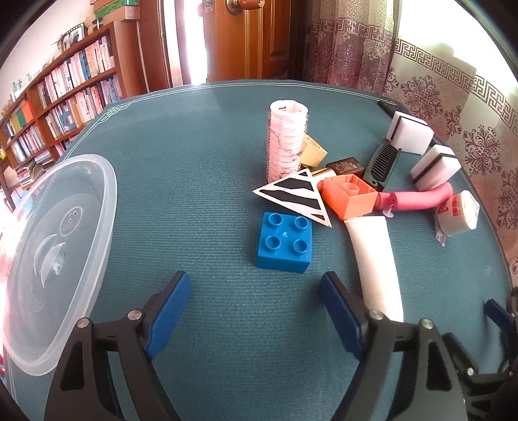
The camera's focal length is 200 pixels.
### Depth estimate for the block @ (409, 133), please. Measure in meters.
0.172m.

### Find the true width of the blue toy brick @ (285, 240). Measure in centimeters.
I'd say 3.0cm.

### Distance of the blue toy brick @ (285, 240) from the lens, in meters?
Roughly 0.113m.

